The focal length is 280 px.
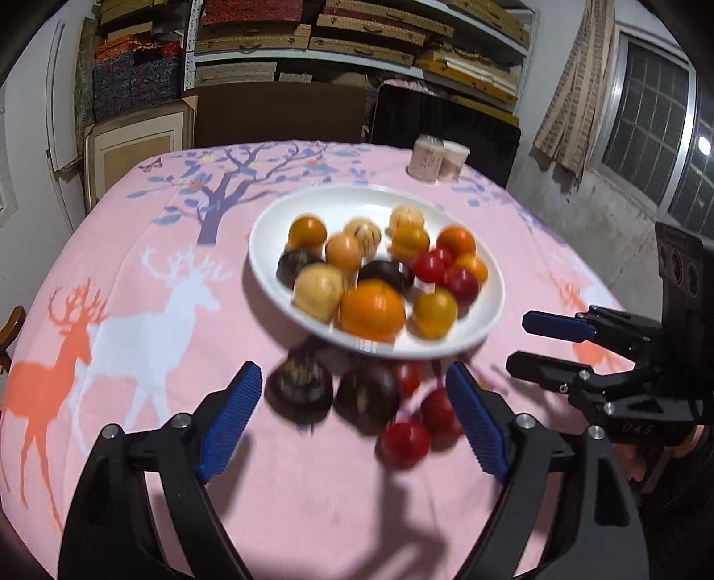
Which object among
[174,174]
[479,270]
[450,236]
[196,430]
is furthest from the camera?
[174,174]

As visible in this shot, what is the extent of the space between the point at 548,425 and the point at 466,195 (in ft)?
1.54

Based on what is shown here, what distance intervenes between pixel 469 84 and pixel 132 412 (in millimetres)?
1755

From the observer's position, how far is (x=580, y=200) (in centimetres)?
109.2

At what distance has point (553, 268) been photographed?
0.37 meters

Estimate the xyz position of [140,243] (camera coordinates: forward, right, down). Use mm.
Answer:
(239, -242, -57)

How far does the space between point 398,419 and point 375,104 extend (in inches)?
53.41

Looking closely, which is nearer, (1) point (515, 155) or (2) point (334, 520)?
(2) point (334, 520)

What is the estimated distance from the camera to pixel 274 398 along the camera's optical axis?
0.15m

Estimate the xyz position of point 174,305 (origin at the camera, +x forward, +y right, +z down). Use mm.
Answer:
(196, -150, 9)

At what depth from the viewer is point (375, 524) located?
118 millimetres

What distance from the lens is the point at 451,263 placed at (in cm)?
26.5

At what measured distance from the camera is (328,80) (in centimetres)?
107.3

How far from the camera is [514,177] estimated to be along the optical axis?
5.014ft

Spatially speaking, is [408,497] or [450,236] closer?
[408,497]

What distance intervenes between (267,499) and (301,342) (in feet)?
0.39

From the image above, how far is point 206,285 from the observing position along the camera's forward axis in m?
0.23

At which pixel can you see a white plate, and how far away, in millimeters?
(338, 205), 333 millimeters
